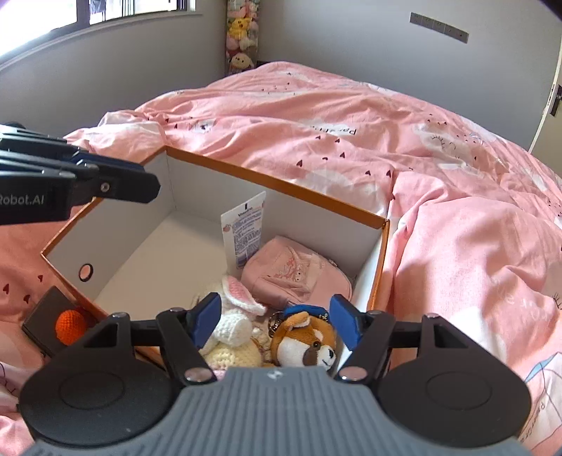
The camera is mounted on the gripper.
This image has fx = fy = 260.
<question>which one closer to camera, the orange-rimmed box located at (383,242) or the spot at pixel (356,48)?</question>
<answer>the orange-rimmed box located at (383,242)</answer>
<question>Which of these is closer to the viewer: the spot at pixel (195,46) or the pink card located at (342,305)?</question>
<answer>not found</answer>
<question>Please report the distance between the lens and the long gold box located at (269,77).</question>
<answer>not visible</answer>
<question>What is the distance between the spot at pixel (298,54) and the spot at pixel (216,64), measured point to point?</question>
<answer>around 68.1 cm</answer>
<question>Straight-line distance, the spot at pixel (129,59) to the spot at pixel (396,313)?</question>
<answer>around 176.8 cm</answer>
<question>From the camera, how far is the bed located at (457,228)?</question>
<answer>around 26.9 cm</answer>
